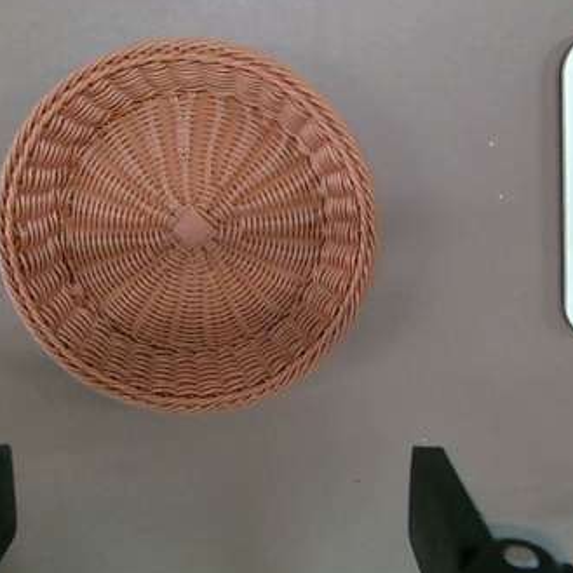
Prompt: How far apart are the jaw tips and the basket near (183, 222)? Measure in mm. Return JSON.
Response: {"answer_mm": 407}

